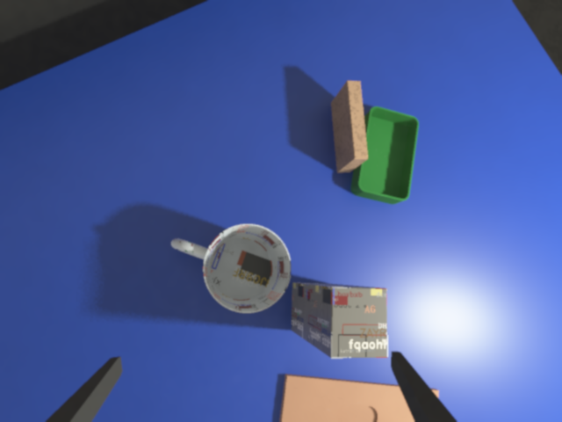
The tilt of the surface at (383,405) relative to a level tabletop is 0 deg.
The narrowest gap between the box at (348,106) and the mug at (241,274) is 0.13 m.
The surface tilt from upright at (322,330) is 0 deg.
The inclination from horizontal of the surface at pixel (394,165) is 0 deg.
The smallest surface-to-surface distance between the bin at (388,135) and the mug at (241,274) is 0.13 m.
